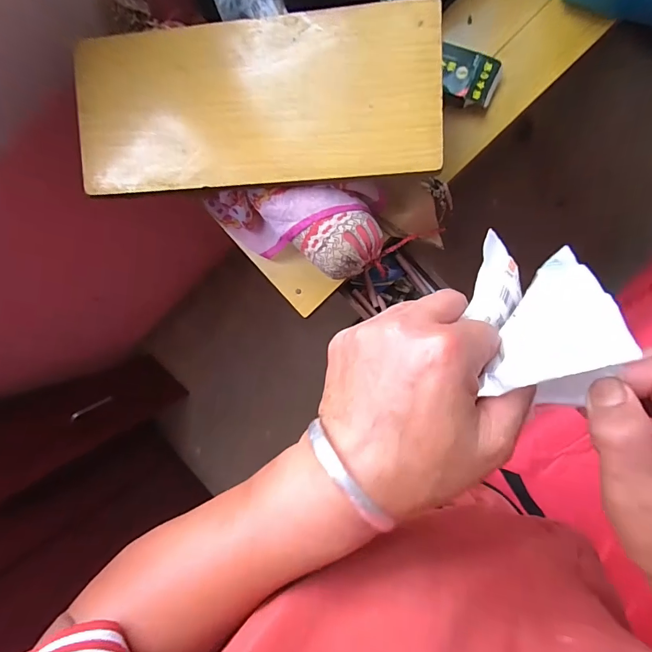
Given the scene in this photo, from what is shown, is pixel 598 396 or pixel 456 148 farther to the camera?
pixel 456 148

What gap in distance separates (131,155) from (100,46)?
12.1cm

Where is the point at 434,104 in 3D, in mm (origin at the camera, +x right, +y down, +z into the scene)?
(115, -235, 421)

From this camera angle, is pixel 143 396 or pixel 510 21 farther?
pixel 143 396

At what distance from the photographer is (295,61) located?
43.8cm

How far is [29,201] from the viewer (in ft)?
2.67

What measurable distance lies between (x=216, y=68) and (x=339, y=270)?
26.8cm

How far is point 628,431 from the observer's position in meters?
0.17

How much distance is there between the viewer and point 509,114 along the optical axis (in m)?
0.50

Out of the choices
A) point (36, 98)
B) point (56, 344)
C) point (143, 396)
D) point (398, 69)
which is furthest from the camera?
point (143, 396)

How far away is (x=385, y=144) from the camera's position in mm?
431

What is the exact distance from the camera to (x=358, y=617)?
184 millimetres

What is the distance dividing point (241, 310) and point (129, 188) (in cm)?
95.2

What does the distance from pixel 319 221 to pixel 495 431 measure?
13.55 inches

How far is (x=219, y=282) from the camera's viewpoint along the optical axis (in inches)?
54.77

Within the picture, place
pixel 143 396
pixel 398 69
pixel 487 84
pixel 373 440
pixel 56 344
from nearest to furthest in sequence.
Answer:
1. pixel 373 440
2. pixel 398 69
3. pixel 487 84
4. pixel 56 344
5. pixel 143 396

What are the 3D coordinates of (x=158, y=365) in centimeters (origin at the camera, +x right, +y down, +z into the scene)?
(-56.3, 13.4, 131.7)

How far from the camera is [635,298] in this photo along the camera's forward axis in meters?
0.89

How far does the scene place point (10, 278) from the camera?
88.3 centimetres

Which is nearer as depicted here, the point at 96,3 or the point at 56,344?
the point at 96,3

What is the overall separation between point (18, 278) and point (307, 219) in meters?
0.80

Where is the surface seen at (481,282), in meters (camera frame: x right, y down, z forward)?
(0.084, -0.023, 0.212)

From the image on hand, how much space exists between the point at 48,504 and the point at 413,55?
1.05 m
